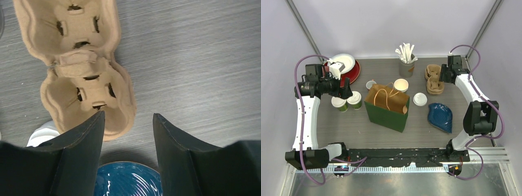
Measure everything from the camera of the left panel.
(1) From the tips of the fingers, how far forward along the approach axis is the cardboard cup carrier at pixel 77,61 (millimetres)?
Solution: about 53 mm
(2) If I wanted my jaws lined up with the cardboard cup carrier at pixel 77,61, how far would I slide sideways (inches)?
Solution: left: 2.1 in
